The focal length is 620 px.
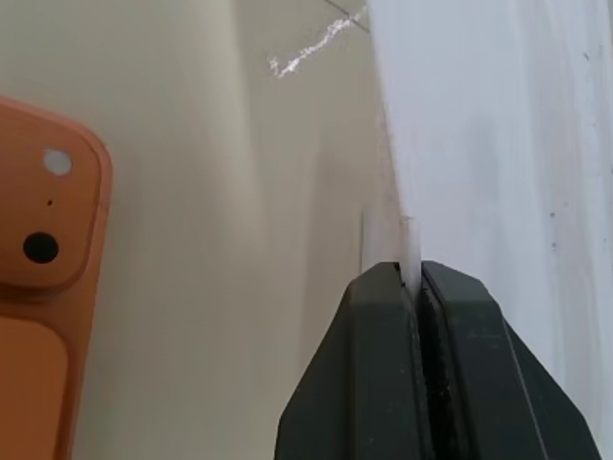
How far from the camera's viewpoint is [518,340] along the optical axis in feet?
0.241

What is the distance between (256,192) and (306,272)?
0.028 meters

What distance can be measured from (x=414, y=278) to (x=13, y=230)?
0.091 meters

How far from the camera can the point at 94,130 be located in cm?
16.4

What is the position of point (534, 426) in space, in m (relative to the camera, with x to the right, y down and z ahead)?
(0.023, 0.020, 0.061)

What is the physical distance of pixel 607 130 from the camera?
17.6 cm

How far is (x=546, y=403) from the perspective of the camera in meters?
0.065

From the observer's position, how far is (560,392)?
67 mm

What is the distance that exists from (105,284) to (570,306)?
12.0cm

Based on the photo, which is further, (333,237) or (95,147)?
(333,237)

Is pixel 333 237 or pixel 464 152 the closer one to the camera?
pixel 464 152

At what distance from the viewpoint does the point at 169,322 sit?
0.522 ft

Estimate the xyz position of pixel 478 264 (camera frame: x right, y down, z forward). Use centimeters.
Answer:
(4.1, 0.8, 14.6)

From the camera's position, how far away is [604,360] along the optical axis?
162mm

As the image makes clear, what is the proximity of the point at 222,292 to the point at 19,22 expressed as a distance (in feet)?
0.284

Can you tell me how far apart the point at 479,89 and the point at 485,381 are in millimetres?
106

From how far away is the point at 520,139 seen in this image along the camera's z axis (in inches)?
6.26

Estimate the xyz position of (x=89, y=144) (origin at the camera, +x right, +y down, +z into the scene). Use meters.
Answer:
(-0.051, -0.020, 0.149)

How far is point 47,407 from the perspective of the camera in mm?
131

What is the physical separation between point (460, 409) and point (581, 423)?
0.013 m
